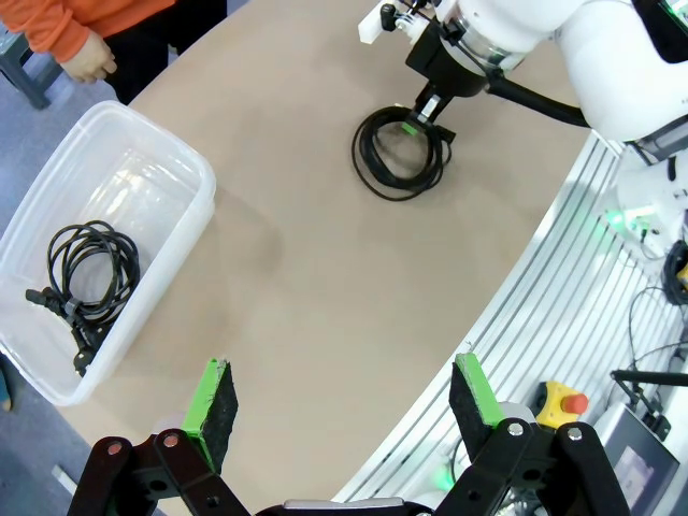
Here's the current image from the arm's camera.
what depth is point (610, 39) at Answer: Roughly 21.3 centimetres from the viewpoint.
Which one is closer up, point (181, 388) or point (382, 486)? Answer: Looks like point (181, 388).
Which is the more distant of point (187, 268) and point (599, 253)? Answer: That's point (599, 253).
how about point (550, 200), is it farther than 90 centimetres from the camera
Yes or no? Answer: No.
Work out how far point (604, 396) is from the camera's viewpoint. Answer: It's 66.4 centimetres away.
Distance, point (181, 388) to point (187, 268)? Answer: Somewhere around 15.8 centimetres.
